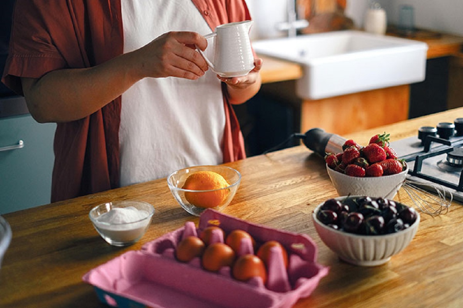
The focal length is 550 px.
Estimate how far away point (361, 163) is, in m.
1.097
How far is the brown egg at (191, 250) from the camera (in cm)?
86.4
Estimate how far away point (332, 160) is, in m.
1.150
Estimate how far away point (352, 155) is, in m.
1.114
